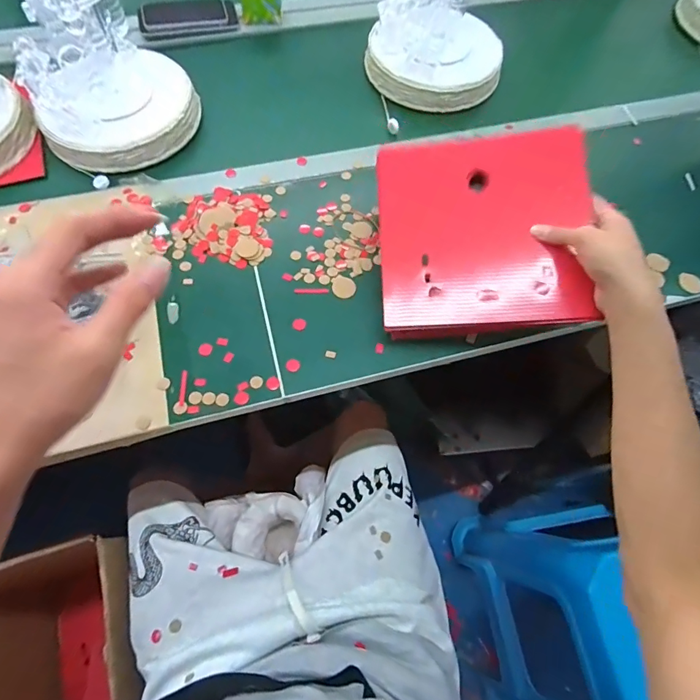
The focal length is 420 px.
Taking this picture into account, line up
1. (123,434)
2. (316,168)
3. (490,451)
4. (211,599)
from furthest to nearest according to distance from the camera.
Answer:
(490,451) → (316,168) → (211,599) → (123,434)

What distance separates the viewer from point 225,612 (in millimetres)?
517

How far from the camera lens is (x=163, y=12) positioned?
2.256ft

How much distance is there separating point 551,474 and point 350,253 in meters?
0.728

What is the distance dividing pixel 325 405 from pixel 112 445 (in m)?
0.699

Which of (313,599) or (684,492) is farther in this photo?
(313,599)

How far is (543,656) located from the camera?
3.194 ft

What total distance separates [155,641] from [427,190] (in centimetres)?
62.3

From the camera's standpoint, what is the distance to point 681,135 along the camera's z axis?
2.081 ft

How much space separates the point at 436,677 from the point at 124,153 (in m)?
0.739

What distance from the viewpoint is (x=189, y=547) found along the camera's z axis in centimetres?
56.4

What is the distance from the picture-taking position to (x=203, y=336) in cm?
47.2

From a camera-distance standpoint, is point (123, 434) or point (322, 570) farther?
point (322, 570)

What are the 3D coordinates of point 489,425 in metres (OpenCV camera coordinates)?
(0.338, 0.184, 1.019)

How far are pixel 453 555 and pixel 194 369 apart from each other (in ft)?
2.848

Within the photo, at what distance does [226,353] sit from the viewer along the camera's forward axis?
465 mm

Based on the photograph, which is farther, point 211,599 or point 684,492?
point 211,599

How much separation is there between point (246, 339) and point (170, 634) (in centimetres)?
37.1

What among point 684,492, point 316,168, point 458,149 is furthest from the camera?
point 316,168

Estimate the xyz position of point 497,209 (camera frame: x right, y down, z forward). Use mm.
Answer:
(170, -162, 484)

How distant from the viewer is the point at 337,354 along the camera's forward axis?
0.469 meters

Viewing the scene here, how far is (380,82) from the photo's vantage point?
64.7cm

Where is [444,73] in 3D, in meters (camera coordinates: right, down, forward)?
(0.140, -0.409, 0.621)
